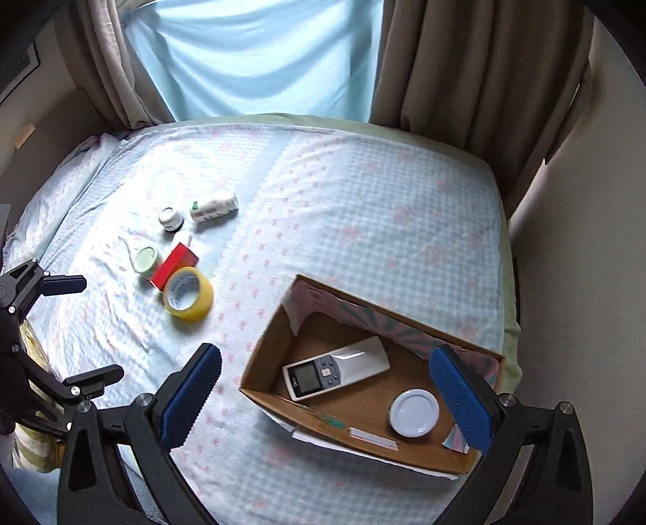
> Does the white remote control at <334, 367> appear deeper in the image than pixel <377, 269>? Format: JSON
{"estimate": false}
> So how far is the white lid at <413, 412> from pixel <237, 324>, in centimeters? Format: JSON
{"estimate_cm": 29.8}
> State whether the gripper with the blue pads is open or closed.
open
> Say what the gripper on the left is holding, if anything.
nothing
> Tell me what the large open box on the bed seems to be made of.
It seems to be made of brown cardboard.
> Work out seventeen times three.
fifty-one
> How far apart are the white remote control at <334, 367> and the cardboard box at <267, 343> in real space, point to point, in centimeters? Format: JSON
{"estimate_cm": 10.5}
